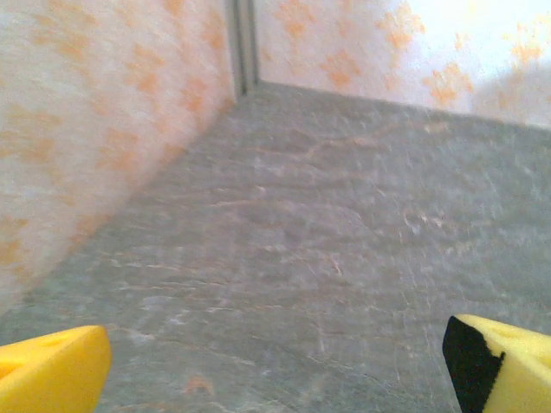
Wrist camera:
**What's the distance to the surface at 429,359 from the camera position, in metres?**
0.229 metres

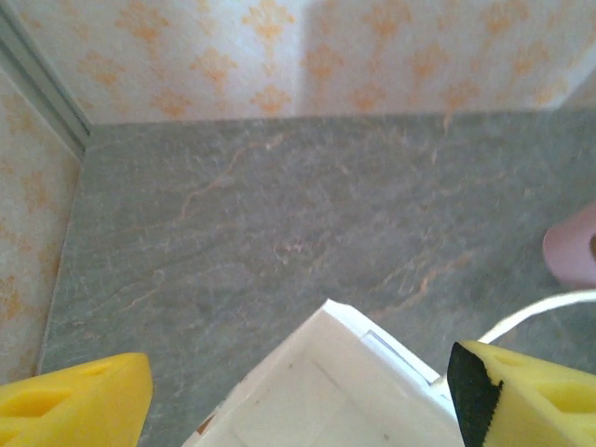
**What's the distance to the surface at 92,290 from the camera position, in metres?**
0.441 metres

